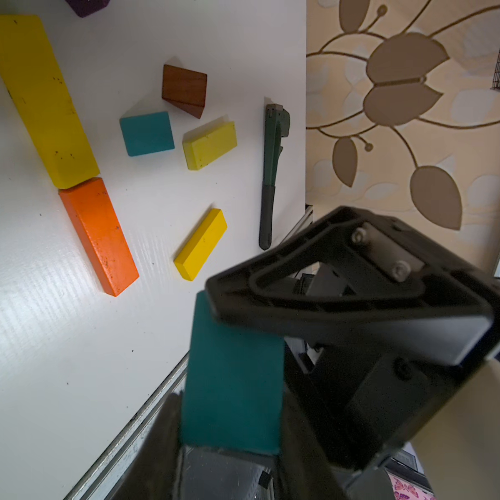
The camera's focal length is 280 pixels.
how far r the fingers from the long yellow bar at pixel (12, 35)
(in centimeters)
21.1cm.
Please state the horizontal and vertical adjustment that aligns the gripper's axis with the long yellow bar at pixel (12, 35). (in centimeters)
Left: 12.1cm, up: 11.7cm.
